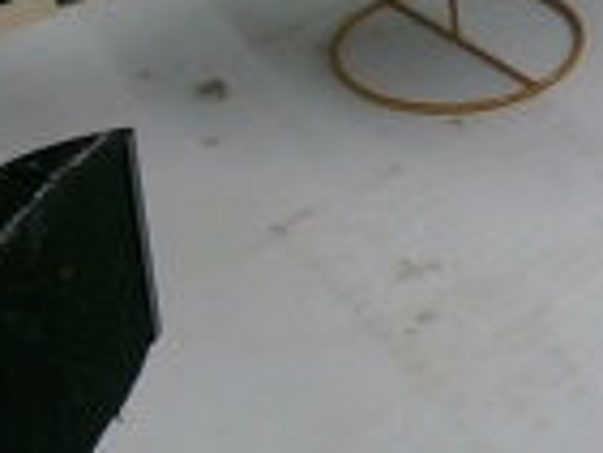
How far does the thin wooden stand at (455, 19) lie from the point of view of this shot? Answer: About 0.574m from the camera.
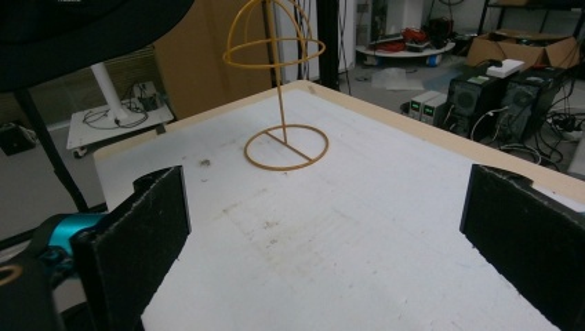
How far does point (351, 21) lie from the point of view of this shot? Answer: About 2.369m from the camera.
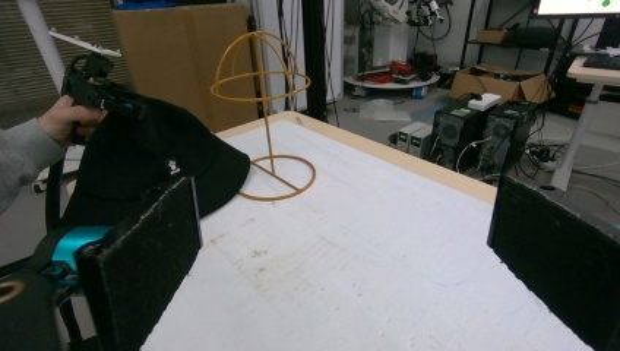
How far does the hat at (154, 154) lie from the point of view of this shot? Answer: About 0.534m from the camera.
